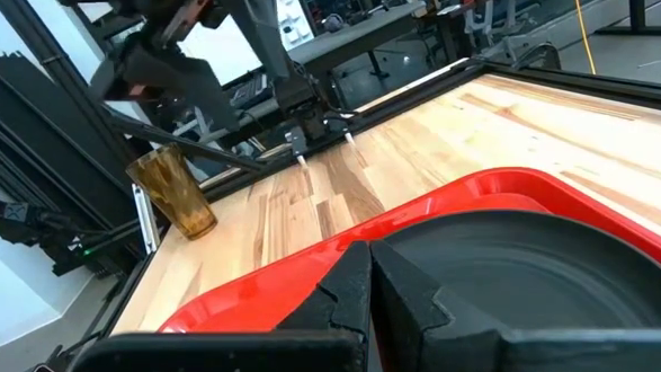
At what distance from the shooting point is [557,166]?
15.59 inches

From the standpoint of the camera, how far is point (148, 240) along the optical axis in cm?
70.3

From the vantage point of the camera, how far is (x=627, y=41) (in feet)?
8.82

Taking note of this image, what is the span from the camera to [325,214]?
52.4 cm

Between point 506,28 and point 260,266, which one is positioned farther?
point 506,28

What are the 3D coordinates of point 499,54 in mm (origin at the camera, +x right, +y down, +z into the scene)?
(339, -263, 730)

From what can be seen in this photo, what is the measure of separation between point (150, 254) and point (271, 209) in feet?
0.85

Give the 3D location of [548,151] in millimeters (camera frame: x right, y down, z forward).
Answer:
(257, -40, 425)

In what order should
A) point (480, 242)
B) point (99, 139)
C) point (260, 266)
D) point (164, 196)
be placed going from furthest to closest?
point (99, 139), point (164, 196), point (260, 266), point (480, 242)

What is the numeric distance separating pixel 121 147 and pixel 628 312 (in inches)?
30.61

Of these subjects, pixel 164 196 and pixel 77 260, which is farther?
pixel 77 260

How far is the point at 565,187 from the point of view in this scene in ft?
1.08

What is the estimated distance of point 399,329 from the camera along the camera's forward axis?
0.237 ft

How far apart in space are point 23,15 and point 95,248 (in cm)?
45.8

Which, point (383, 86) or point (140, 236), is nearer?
point (140, 236)

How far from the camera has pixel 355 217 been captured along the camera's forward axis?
48.5cm

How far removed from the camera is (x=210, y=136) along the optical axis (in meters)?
1.12

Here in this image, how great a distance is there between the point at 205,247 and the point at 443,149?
0.41m

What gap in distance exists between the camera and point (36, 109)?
2.55 meters

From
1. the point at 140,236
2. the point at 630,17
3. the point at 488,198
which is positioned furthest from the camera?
the point at 630,17

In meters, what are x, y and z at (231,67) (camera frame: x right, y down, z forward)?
(-0.890, -1.068, 3.320)

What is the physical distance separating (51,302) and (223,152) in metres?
2.97

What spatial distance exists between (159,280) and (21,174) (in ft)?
8.40
